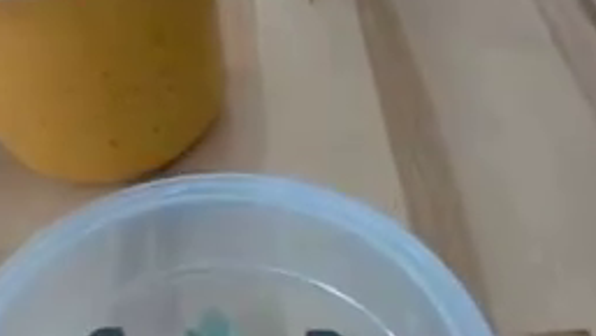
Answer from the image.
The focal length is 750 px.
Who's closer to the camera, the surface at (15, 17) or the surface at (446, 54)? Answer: The surface at (15, 17).
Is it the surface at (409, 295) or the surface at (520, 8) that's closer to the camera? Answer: The surface at (409, 295).
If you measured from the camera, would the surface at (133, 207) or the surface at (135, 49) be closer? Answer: The surface at (133, 207).
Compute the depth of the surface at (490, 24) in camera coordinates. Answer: Roughly 33.6 cm.
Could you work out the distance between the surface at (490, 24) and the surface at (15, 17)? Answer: Roughly 20.0 cm.
